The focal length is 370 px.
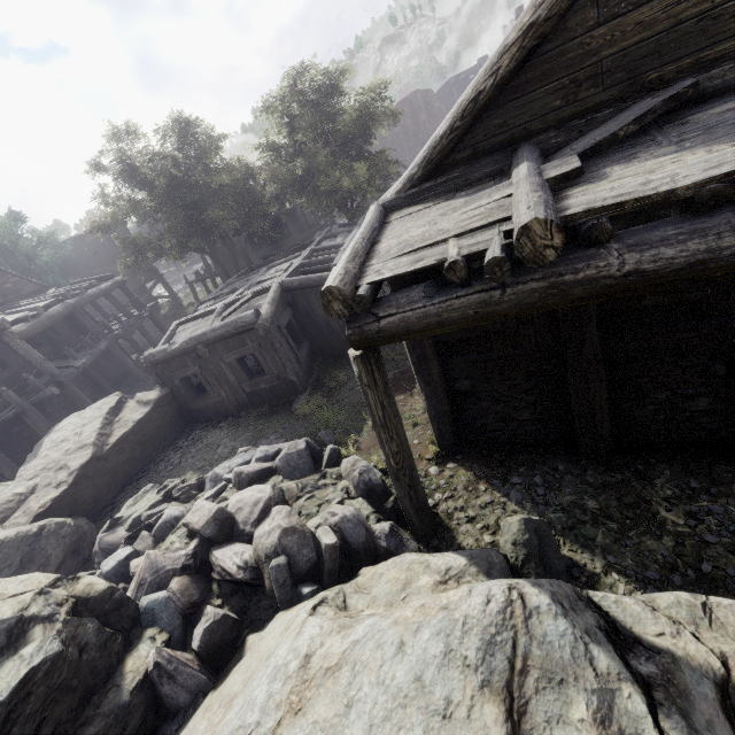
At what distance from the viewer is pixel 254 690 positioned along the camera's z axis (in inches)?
151

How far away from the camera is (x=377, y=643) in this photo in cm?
354

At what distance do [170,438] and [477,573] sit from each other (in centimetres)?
1156

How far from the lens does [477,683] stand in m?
2.94

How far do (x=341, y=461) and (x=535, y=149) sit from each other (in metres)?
6.39

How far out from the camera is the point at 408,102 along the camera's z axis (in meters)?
55.8

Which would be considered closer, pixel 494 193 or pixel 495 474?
pixel 494 193

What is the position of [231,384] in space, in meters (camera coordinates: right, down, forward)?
(-4.52, 0.55, 12.22)

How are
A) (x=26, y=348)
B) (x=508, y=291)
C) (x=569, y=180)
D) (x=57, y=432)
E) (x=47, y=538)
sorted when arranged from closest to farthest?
(x=508, y=291) → (x=569, y=180) → (x=47, y=538) → (x=57, y=432) → (x=26, y=348)

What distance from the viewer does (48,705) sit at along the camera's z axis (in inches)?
154

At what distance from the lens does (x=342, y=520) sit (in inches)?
234

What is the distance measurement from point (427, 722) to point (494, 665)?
678 millimetres

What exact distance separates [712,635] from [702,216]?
3.62m

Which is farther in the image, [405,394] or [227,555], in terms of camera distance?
[405,394]

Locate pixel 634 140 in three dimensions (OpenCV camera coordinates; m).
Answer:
(2.85, -2.42, 3.92)

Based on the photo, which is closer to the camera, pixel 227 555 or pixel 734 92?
pixel 734 92

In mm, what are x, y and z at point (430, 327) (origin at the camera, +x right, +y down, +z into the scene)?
(685, -433, 4020)

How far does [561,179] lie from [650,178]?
33.1 inches

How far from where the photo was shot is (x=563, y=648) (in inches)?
122

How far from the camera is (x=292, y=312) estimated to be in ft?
41.8

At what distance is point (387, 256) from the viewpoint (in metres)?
4.55

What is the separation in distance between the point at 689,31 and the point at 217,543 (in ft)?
29.9

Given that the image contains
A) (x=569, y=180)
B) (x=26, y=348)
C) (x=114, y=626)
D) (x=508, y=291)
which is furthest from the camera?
(x=26, y=348)
